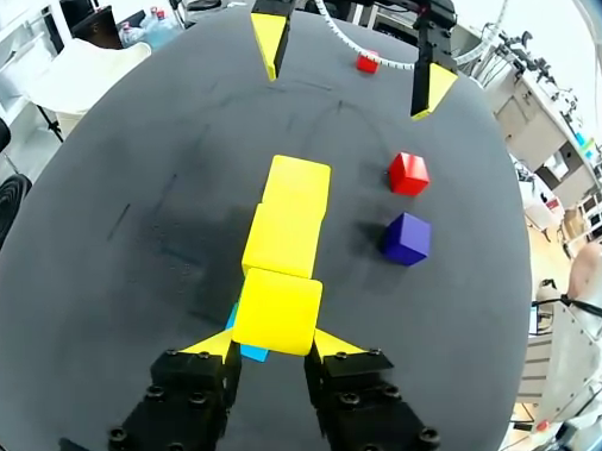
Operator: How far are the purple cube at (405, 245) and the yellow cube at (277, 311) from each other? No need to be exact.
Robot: 5 inches.
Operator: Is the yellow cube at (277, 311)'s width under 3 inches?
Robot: Yes.
